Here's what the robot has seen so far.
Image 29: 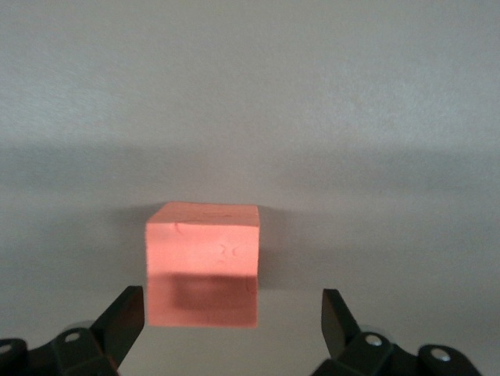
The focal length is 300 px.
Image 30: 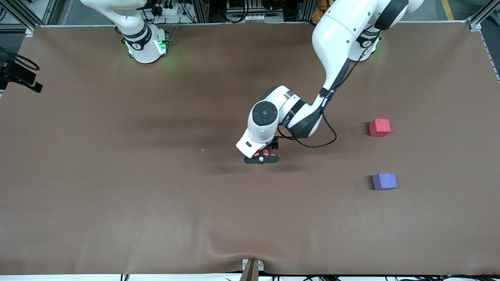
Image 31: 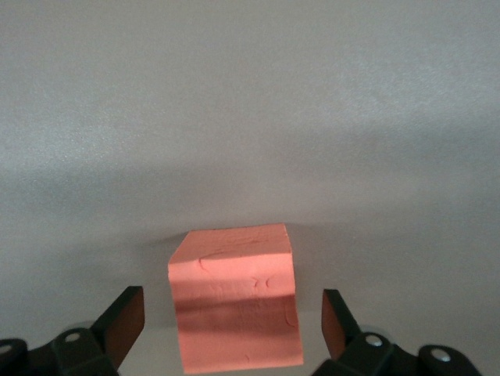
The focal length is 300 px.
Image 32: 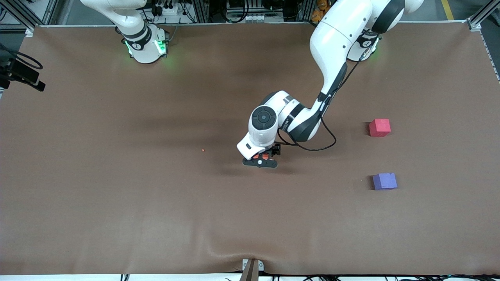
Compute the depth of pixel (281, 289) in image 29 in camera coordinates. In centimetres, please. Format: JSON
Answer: {"result_cm": 22.6}
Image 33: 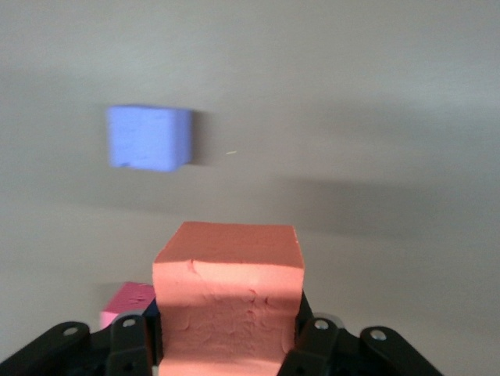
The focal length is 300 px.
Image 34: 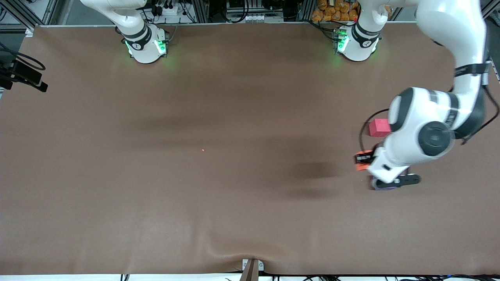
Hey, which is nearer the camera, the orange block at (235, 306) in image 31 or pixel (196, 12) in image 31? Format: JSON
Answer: {"result": "orange block at (235, 306) in image 31"}
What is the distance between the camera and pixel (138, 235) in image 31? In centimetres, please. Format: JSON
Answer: {"result_cm": 19.7}
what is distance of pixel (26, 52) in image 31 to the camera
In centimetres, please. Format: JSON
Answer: {"result_cm": 17.9}
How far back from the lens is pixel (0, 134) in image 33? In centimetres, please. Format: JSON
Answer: {"result_cm": 35.8}
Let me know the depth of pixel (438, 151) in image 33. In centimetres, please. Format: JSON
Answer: {"result_cm": 32.2}
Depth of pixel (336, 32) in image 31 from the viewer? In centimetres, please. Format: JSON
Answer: {"result_cm": 17.5}
